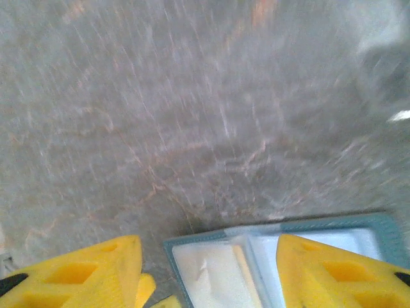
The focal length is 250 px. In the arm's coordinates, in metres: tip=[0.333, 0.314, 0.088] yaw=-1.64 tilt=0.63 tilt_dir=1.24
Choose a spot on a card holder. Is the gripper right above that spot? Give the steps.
Card holder: at (243, 266)
Going straight down, the gripper lands at: (277, 181)
Gap right in the image ≈ -0.016 m
Gap up in the image ≈ -0.065 m
Image right, in the arm's axes = (cos(yaw), sin(yaw)) = (cos(-1.64), sin(-1.64)) = (-0.069, -0.998)
Image up, in the arm's axes = (-sin(yaw), cos(yaw)) = (0.998, -0.069)
Move = gap right · image right + gap up · image up = -0.016 · (-0.069, -0.998) + (-0.065) · (0.998, -0.069) = (-0.064, 0.020) m
New position = tip + move = (0.333, 0.314) + (-0.064, 0.020) = (0.269, 0.334) m
Distance to move = √((-0.064)² + 0.020²) = 0.067 m
Lined up (within 0.02 m)? 0.067 ≥ 0.02, so no
